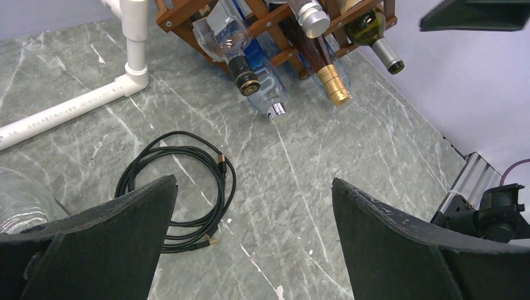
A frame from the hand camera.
| Euclidean distance to the dark wine bottle at pixel x=312, y=47 from fingertips (cm) | 36 |
| sideways move to the wine rack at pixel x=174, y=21 (cm; positive means right) | -12 |
| the wine rack along-axis offset from the fingertips (cm) | 27 |
